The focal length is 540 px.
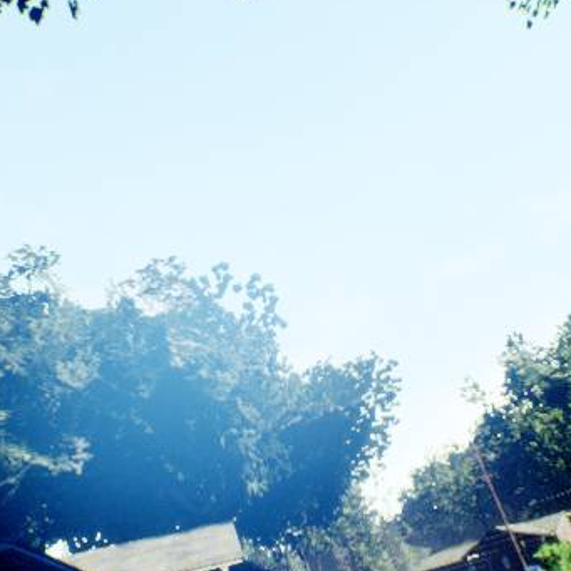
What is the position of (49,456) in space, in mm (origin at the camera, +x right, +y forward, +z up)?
(-10924, 23962, -7935)

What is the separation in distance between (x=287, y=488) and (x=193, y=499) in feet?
22.0

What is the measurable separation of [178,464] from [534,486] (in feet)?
232

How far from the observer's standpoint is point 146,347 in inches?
1067

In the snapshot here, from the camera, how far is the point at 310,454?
27977 millimetres

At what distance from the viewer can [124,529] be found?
102 ft

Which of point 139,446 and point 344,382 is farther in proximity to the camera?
point 344,382

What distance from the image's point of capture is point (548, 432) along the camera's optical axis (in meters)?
63.5

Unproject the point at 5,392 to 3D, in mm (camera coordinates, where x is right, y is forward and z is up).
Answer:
(-15803, 29281, -6124)

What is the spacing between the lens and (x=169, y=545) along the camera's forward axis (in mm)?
21521

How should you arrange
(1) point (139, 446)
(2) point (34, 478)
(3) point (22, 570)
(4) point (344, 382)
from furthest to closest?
1. (2) point (34, 478)
2. (4) point (344, 382)
3. (1) point (139, 446)
4. (3) point (22, 570)

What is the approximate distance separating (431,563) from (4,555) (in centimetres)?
8065

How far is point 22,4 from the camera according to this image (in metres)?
12.2

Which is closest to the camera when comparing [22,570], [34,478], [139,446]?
[22,570]

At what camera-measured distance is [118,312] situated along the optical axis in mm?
28520

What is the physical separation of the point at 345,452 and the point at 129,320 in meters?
13.6

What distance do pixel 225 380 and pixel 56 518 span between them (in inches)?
850

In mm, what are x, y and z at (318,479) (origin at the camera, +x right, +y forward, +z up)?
(1804, 30245, -11137)

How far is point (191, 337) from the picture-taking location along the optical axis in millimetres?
30398

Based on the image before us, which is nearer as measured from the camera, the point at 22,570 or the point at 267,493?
the point at 22,570

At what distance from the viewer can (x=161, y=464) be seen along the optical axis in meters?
24.7

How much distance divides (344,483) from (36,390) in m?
17.6
